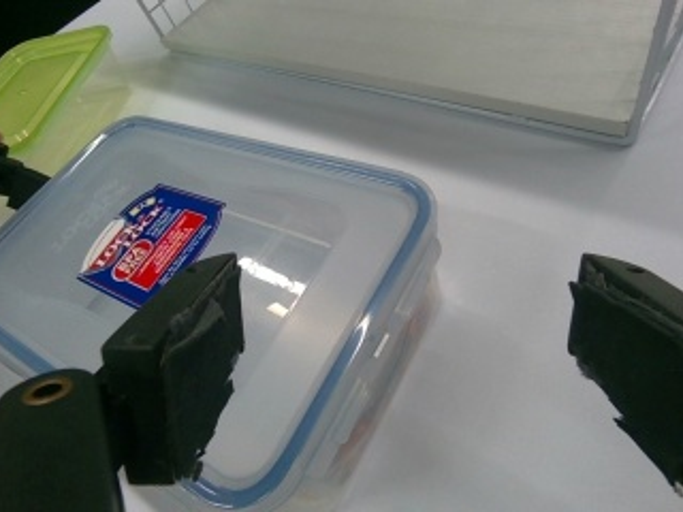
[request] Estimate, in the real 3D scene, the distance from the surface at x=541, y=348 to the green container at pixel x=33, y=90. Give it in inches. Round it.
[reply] 16 in
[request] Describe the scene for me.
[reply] A wrist-camera view looks down at a white surface between two dark gripper jaws with ragged pads. A clear lidded container with a blue seal and a blue and red label sits on the left, with a green-lidded item behind it. A wire-framed rack or tray with a pale flat base is at the top.
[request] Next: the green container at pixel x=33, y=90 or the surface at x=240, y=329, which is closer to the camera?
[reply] The surface at x=240, y=329
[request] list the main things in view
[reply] clear container, green-lidded item, wire-framed tray, white surface, gripper jaws
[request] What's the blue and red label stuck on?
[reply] the lid of the clear container
